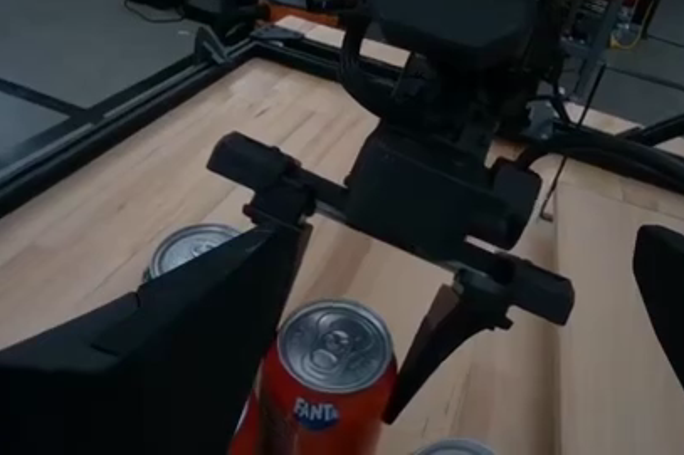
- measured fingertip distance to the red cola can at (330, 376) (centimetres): 16.8
